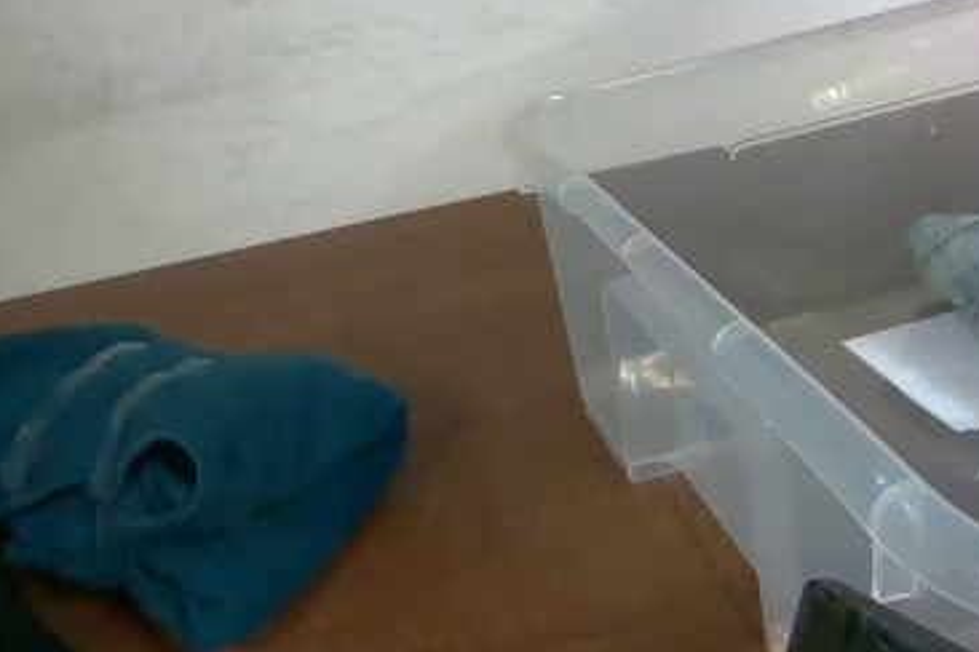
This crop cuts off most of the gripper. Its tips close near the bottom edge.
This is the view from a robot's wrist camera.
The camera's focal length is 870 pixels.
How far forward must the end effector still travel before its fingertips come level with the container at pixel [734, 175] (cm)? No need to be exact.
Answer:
29
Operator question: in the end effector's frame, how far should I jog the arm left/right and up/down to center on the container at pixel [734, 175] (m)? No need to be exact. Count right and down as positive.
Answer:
(0.15, 0.03)
